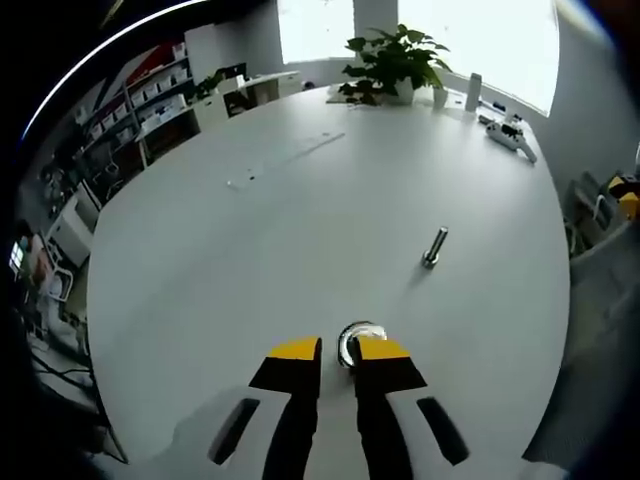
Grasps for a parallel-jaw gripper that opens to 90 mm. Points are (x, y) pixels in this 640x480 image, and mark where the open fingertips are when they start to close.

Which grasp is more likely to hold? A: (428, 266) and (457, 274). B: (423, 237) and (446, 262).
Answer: B

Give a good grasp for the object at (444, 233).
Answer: [[424, 243], [445, 254]]

